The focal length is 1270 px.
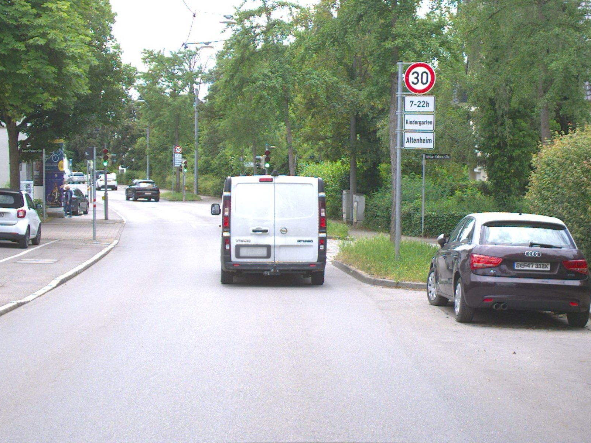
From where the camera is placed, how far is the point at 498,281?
15.7 meters

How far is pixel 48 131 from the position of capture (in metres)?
54.3

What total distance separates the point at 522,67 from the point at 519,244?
19.8 m

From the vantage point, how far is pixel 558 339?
47.6 ft

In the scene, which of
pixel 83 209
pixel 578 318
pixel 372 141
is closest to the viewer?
pixel 578 318

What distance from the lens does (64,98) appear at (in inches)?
1751

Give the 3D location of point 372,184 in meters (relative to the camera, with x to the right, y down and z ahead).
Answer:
(3.45, -1.65, 56.61)

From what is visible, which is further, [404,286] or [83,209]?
[83,209]

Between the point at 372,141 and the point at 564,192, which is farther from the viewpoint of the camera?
the point at 372,141

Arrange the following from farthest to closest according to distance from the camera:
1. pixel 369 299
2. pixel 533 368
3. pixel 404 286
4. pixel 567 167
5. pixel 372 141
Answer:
pixel 372 141, pixel 567 167, pixel 404 286, pixel 369 299, pixel 533 368

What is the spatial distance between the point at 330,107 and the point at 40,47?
1963 cm

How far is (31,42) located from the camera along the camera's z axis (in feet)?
122

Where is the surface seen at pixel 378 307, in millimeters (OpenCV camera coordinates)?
(1180, 1218, 17971)

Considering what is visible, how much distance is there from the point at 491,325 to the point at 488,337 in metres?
1.66

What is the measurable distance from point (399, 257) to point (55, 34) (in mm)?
17171

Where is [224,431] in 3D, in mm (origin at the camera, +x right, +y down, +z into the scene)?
(-458, 1355, 8225)

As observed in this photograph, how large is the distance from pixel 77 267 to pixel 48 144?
29.1m

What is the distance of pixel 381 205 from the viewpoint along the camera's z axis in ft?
168

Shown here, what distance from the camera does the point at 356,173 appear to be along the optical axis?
57.4 metres

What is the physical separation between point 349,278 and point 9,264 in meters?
7.89

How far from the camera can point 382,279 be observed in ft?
74.7

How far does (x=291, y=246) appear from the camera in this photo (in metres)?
21.3

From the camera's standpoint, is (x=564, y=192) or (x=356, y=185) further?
(x=356, y=185)
